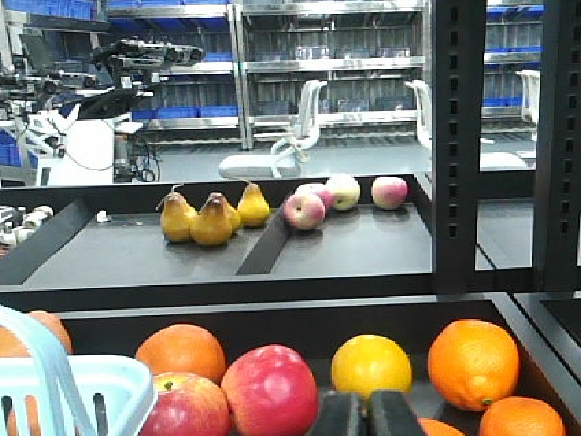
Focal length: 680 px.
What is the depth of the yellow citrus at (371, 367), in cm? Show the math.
Physical span ≈ 8.1 cm
Edge pixels: (330, 367), (411, 367)
Span in pixels = 411 - 330 = 81 px
Distance = focal length × physical span / span in pixels = 680 × 8.1 / 81 = 68.0 cm
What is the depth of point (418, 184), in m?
1.482
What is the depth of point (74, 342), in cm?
82.5
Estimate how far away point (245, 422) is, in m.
0.605
